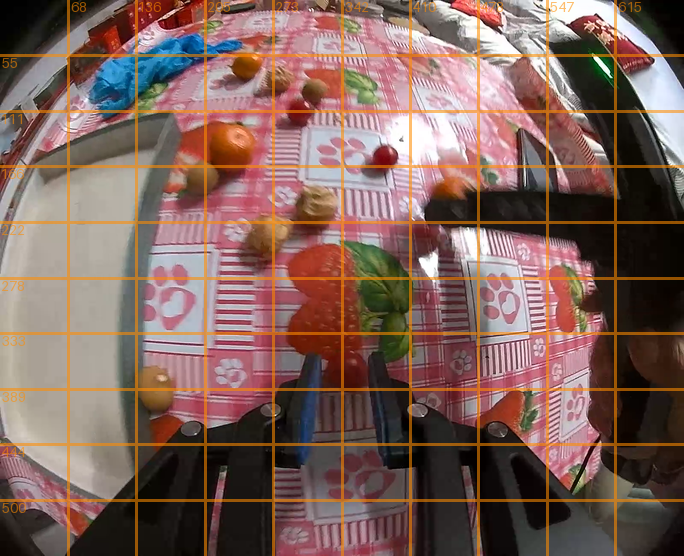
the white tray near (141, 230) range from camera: 136 millimeters
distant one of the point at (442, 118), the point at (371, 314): the point at (442, 118)
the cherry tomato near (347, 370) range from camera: 159 millimeters
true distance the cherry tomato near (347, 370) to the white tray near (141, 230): 168 millimeters
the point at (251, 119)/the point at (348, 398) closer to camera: the point at (348, 398)
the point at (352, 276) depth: 177 millimeters
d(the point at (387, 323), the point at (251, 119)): 216 millimeters
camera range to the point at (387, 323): 174 millimeters
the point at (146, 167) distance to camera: 161 millimeters
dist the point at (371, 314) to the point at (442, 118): 250 millimeters
